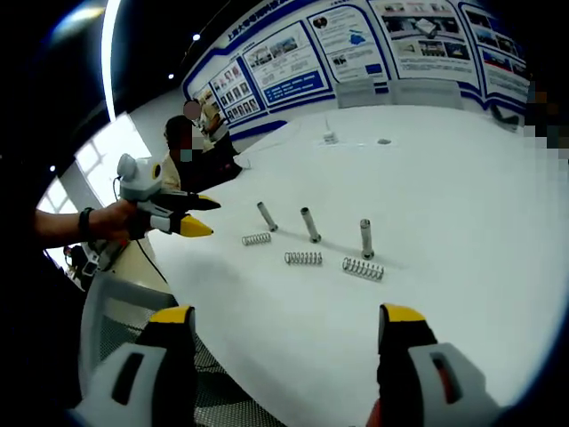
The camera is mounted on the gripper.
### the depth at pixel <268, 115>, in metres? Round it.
2.71 m.

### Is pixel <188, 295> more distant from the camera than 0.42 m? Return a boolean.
False

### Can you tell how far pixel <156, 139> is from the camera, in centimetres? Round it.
325 cm.

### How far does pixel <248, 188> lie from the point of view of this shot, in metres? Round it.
0.51 m.

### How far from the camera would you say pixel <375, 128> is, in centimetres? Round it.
54 cm.

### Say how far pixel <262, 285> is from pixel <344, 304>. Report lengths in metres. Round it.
0.12 m.

